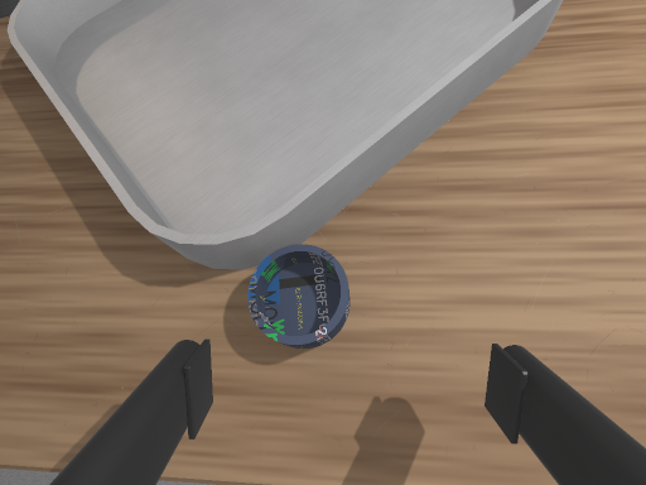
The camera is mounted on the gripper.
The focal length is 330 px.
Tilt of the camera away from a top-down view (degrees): 24°
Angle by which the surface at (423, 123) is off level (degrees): 90°
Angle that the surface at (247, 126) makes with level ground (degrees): 0°
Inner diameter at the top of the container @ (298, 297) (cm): 4 cm
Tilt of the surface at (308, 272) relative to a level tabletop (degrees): 0°
